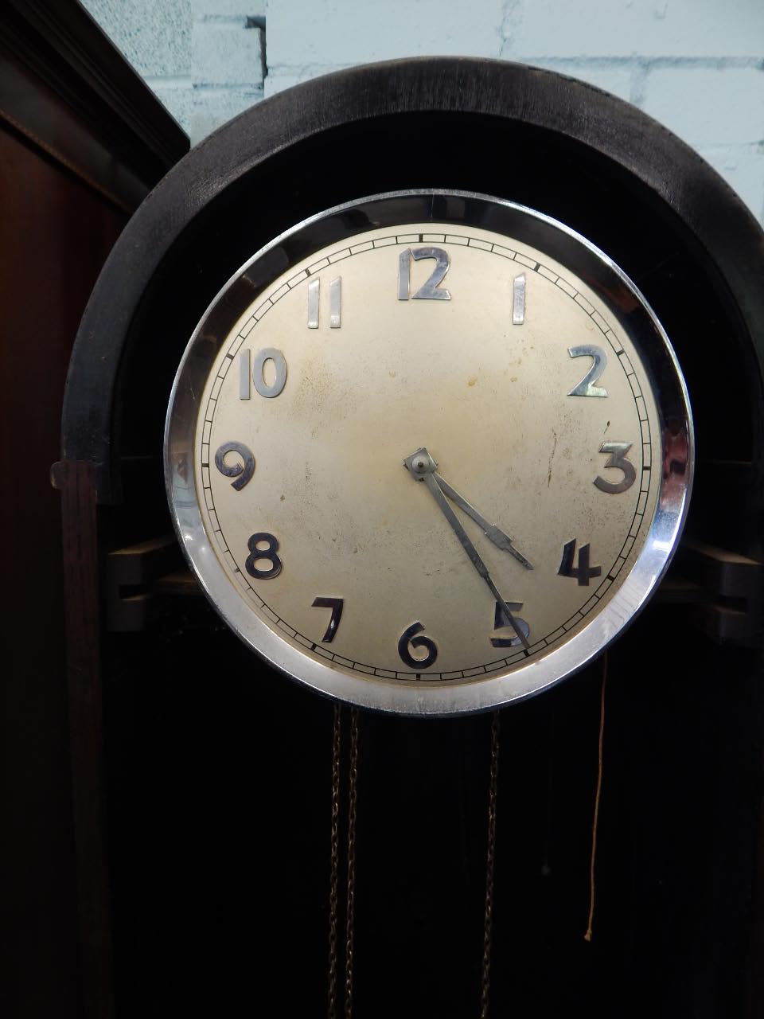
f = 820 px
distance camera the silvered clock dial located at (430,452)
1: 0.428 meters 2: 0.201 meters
1

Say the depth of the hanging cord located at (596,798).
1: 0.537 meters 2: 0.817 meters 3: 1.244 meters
1

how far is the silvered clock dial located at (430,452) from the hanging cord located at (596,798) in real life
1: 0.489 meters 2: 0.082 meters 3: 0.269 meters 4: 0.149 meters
3

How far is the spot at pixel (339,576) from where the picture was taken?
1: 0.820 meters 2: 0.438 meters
2

